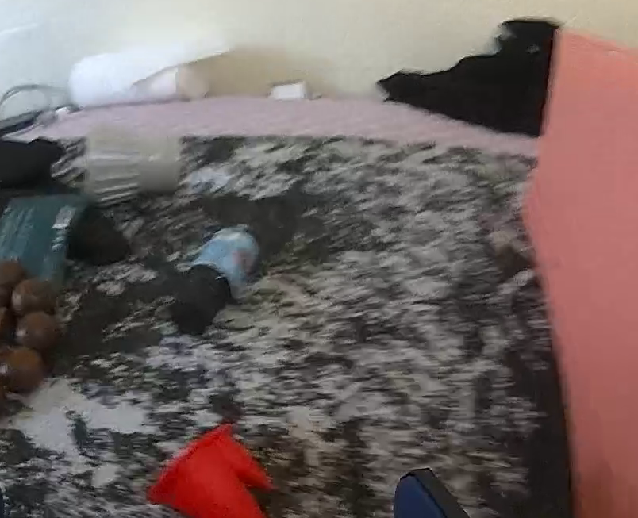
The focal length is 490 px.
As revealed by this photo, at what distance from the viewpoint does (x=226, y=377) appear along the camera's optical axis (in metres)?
0.177

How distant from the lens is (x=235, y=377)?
17.8 centimetres

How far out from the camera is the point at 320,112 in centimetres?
45.5

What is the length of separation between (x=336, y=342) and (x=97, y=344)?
102mm

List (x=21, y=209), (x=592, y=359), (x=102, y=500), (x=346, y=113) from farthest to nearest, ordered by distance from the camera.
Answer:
(x=346, y=113) → (x=21, y=209) → (x=592, y=359) → (x=102, y=500)

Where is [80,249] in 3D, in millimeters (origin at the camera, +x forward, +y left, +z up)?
(246, 130, 8)

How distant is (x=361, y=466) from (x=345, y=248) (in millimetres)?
123

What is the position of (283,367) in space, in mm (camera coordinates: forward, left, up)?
(182, 13, -41)

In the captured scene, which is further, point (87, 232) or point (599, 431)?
point (87, 232)

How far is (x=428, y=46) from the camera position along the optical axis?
56.6cm

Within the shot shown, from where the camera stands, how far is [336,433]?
158 mm

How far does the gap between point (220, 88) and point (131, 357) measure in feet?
1.682

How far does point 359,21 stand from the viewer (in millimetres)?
561

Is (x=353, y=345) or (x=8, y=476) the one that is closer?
(x=8, y=476)

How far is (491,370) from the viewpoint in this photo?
7.27 inches

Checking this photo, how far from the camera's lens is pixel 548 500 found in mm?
137

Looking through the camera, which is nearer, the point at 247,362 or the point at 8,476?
the point at 8,476

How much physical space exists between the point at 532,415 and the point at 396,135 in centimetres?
27.6

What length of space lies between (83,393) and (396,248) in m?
0.164

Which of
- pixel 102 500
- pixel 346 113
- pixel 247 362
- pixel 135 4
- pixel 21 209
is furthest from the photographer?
pixel 135 4

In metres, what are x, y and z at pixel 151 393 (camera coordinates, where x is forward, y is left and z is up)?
(0.169, 0.062, -0.050)

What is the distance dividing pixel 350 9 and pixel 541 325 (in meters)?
0.486

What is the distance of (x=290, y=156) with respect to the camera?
34.1 centimetres
